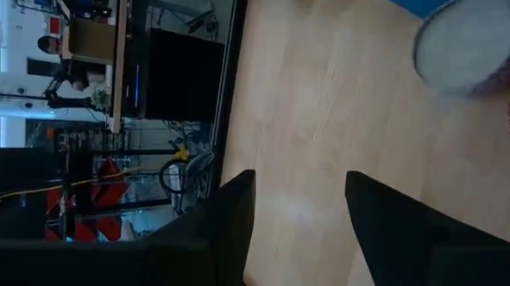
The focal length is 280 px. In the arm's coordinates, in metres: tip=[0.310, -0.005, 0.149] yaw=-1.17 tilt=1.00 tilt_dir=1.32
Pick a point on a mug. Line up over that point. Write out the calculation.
Mug: at (478, 46)
Where the gripper would land: (448, 182)
Gap right in the picture ≈ 0.038 m
Gap up in the picture ≈ 0.079 m
Picture right, in the arm's axes = (cos(yaw), sin(yaw)) = (cos(-1.17), sin(-1.17)) = (0.390, -0.921)
Picture up, in the arm's axes = (-sin(yaw), cos(yaw)) = (0.921, 0.390)
Move = gap right · picture right + gap up · picture up = 0.038 · (0.390, -0.921) + 0.079 · (0.921, 0.390) = (0.088, -0.004) m
Goal = tip + move = (0.310, -0.005) + (0.088, -0.004) = (0.398, -0.009) m
Distance to move = √(0.088² + (-0.004)²) = 0.088 m
Lined up before moving (within 0.02 m)? 0.088 ≥ 0.02, so no
